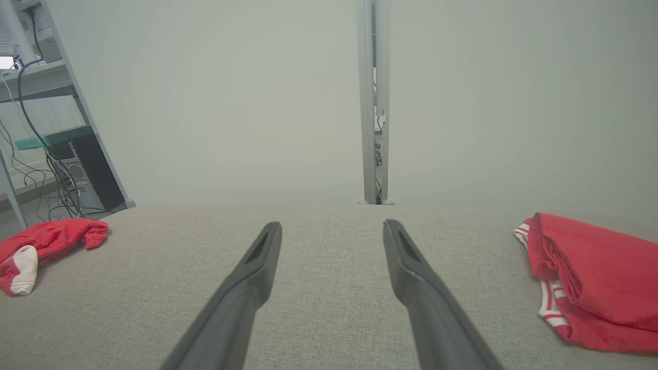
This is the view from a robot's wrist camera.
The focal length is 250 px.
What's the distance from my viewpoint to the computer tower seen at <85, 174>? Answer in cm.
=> 134.0
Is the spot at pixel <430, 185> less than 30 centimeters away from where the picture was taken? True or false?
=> false
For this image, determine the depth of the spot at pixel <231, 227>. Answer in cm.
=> 42.3
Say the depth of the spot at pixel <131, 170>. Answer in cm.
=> 94.3
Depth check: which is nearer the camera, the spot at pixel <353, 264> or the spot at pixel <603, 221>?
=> spot at pixel <353, 264>
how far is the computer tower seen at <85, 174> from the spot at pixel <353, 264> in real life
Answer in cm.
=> 172.0
